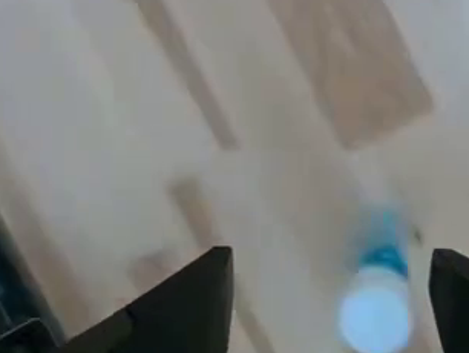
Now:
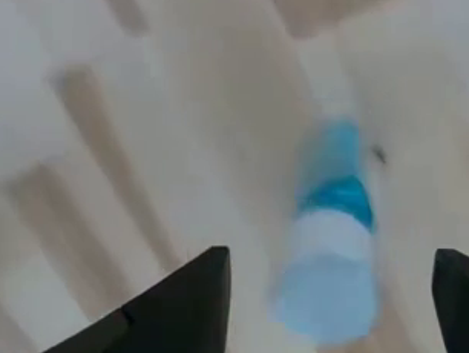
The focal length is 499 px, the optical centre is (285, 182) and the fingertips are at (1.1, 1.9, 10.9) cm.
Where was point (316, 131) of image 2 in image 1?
[365, 219]
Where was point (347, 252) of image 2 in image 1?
[388, 291]
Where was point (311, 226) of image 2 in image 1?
[362, 279]
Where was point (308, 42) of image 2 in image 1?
[357, 153]
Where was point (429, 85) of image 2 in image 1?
[451, 180]
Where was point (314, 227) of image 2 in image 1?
[364, 280]
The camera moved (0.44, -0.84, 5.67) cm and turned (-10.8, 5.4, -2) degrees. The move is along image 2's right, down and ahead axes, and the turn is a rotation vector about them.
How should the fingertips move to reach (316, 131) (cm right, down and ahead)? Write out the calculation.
In image 1: (365, 219)
Lens distortion: small
With the camera's turn undone = (365, 219) rotated by (10.8, -5.4, 2) degrees = (318, 127)
Shift in y = 127 - 131 = -4 px, too small to triangulate
Estimated depth: about 17.7 cm
Right of the camera = (x - centre x) * depth / focal length = (316 - 285) * 17.7 / 499 = 1.1 cm
Down from the camera = (y - centre y) * depth / focal length = (131 - 182) * 17.7 / 499 = -1.8 cm
Offset = (right, down, depth) - fingertips = (1.1, -1.8, 17.7) - (1.1, 1.9, 10.9) = (0.0, -3.7, 6.8) cm
Would the fingertips close on that exact spot? no
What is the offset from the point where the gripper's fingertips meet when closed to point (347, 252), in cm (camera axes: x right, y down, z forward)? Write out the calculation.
In image 1: (388, 291)
Lens distortion: small
With the camera's turn undone = (388, 291) rotated by (10.8, -5.4, 2) degrees = (336, 197)
Shift in y = 197 - 252 = -55 px
Pixels from centre = 197 - 182 = 15 px
Depth = (focal length * move down - pixels from centre * move ahead) / shift = (499 * (-0.84) - 15 * 5.67) / (-55) = (-419.16 - 85.05) / (-55) = -504.21 / (-55) = 9.2 cm
Right of the camera = (x - centre x) * depth / focal length = (347 - 285) * 9.2 / 499 = 1.1 cm
Down from the camera = (y - centre y) * depth / focal length = (252 - 182) * 9.2 / 499 = 1.3 cm
Offset = (right, down, depth) - fingertips = (1.1, 1.3, 9.2) - (1.1, 1.9, 10.9) = (0.0, -0.6, -1.7) cm
Would the fingertips close on that exact spot? maybe
